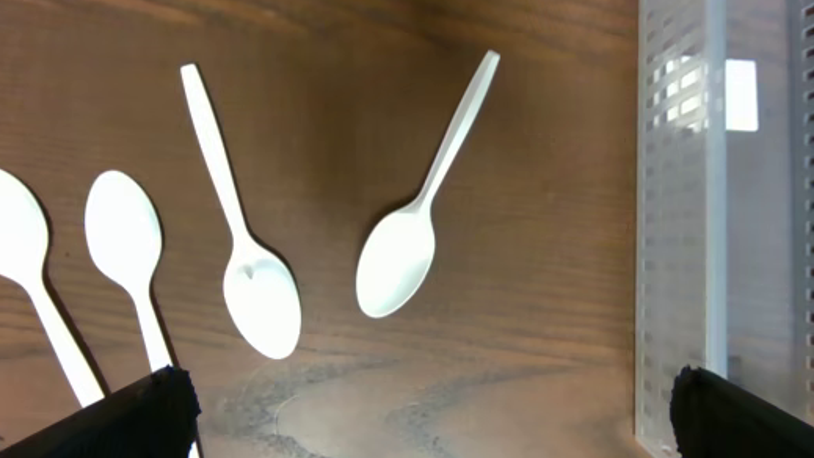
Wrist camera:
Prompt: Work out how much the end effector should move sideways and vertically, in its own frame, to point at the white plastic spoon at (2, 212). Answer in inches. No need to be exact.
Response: left by 9, down by 2

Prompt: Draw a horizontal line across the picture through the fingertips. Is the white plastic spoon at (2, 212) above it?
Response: yes

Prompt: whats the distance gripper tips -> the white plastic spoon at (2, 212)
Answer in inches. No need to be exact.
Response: 11

